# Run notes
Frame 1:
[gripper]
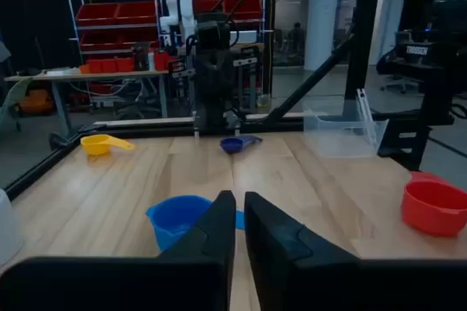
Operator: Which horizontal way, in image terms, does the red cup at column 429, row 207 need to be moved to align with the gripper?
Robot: Left
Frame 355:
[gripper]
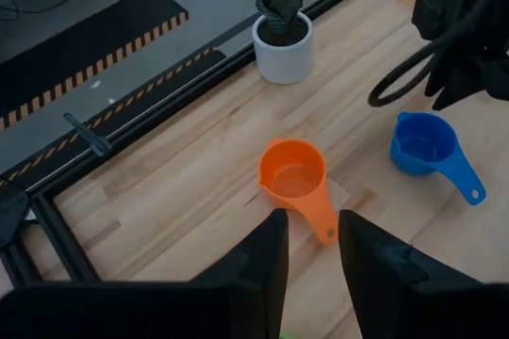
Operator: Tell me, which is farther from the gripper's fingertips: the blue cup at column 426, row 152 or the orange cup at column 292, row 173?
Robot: The blue cup
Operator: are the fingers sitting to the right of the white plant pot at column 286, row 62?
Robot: Yes
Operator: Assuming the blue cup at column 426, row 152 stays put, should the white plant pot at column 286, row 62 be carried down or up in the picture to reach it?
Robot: Down
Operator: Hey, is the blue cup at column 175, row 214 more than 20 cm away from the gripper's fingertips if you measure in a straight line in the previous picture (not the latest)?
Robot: Yes
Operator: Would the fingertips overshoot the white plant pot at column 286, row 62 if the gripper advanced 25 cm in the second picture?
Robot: No
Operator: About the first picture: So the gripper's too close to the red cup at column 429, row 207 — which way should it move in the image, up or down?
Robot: Up
